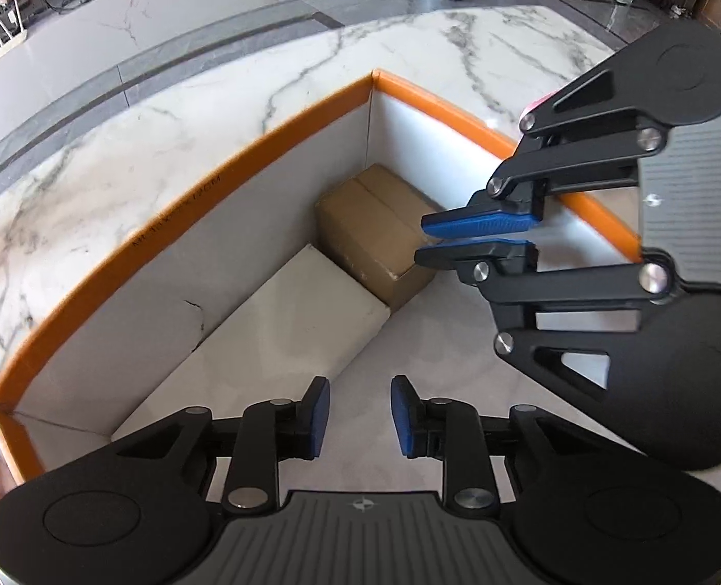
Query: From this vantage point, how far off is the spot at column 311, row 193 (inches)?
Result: 7.4 in
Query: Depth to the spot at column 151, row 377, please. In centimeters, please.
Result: 16.6 cm
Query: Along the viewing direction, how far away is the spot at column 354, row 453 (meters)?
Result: 0.190 m
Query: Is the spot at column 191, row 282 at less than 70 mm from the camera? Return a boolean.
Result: False
